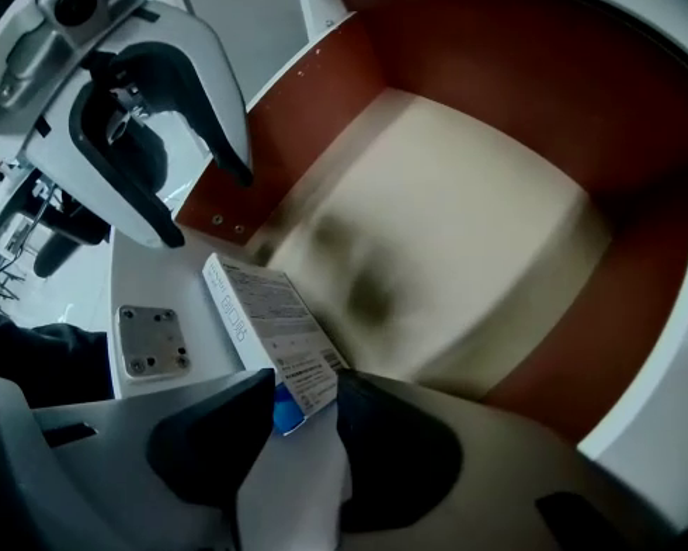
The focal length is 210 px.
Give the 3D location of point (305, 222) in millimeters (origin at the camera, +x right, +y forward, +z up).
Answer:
(-37, 200, 52)

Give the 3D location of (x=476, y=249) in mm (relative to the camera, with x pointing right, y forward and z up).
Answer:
(92, 138, 17)

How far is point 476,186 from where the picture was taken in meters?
0.14

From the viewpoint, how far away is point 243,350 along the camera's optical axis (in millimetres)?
115

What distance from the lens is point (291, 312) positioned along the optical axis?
157mm

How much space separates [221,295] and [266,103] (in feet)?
0.54

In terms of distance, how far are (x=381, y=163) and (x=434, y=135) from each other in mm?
55

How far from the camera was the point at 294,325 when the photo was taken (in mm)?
149

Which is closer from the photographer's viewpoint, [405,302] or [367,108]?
[405,302]

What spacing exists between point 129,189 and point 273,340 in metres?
0.11

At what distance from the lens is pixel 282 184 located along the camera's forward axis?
0.667 ft

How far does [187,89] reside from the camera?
0.06 m

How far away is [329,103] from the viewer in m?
0.17

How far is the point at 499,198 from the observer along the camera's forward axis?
0.14m

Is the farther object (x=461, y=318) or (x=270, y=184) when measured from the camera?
(x=270, y=184)

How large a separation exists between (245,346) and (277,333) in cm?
2.2

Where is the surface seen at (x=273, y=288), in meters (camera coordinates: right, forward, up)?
(-0.056, 0.162, -0.011)

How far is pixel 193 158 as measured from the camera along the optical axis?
1279 mm

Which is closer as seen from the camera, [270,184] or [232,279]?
[232,279]

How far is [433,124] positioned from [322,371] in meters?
0.22

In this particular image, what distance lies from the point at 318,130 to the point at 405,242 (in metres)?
0.14
